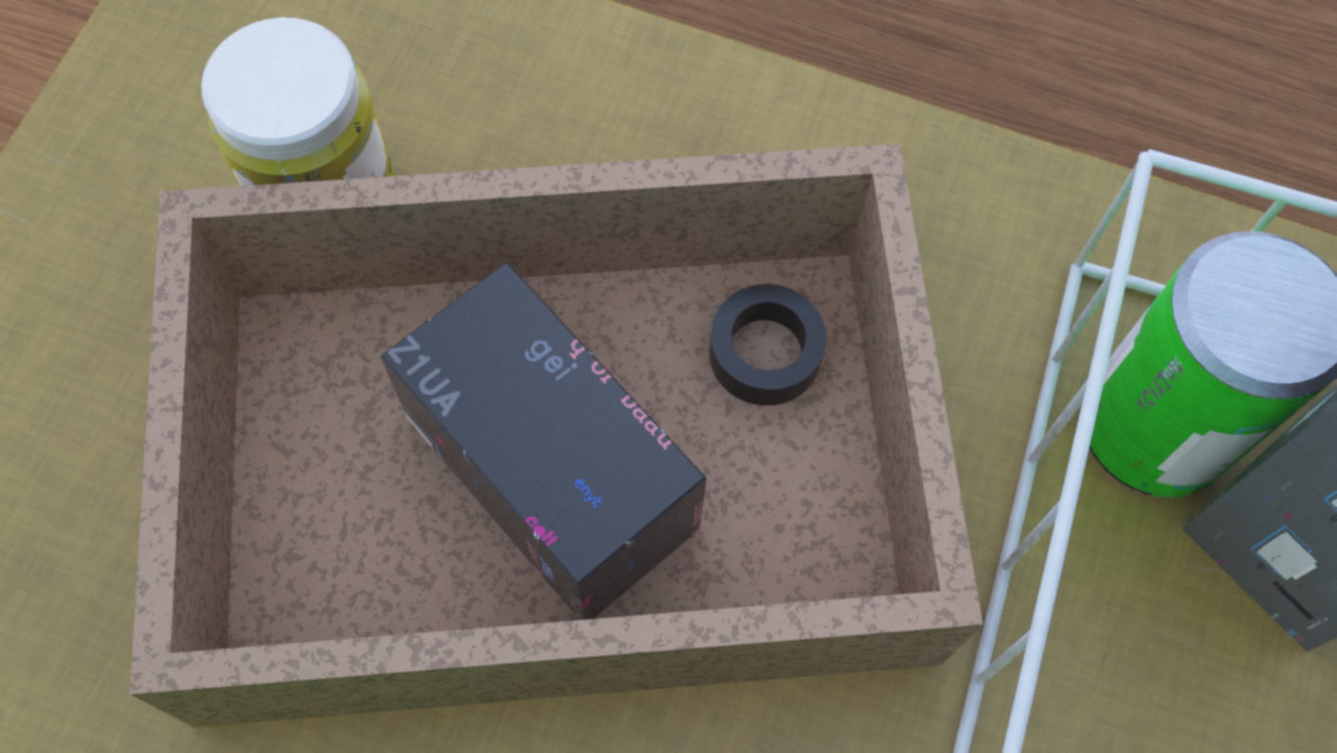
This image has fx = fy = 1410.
How far off is the jar at pixel (x=291, y=107) from the can at pixel (x=1217, y=363)? Roughly is fine.
Answer: 362 mm
How far away from the viewer does the jar at pixel (x=291, y=107) sit? Roughly is fine.
Answer: 556 mm
I need to know which of the can at pixel (x=1217, y=363) and pixel (x=388, y=397) is farther from the camera.
Answer: Pixel (x=388, y=397)
Tell me how far into the scene pixel (x=539, y=517) sits, measured from the camera. Roughly is fine.
Answer: 517 mm
How far off is pixel (x=1134, y=127) from whoever took this picture? Roughly is fine.
Answer: 1453 mm
